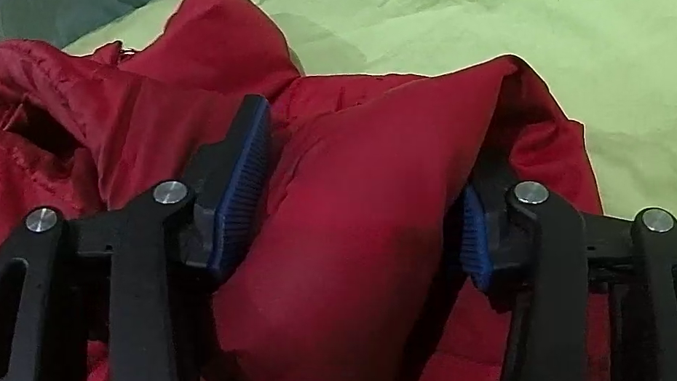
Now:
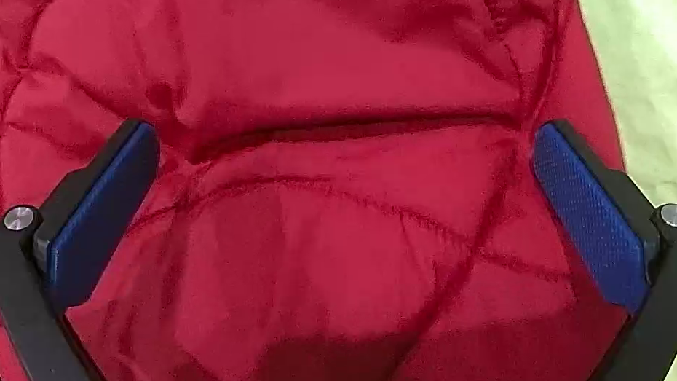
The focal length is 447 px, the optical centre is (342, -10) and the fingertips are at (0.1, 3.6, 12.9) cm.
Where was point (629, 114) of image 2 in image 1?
[632, 161]
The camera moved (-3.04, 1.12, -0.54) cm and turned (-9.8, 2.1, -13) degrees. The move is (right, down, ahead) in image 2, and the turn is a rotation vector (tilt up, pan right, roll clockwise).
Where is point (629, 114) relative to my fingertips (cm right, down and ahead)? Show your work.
In image 1: (632, 161)
Lens distortion: too large to triangulate
Estimated depth ~ 15.5 cm
Right of the camera ~ 12.1 cm
Down from the camera ~ 5.2 cm
Offset = (right, down, depth) - fingertips = (12.1, 5.2, 15.5) - (0.1, 3.6, 12.9) = (12.0, 1.6, 2.6) cm
Between the fingers? no
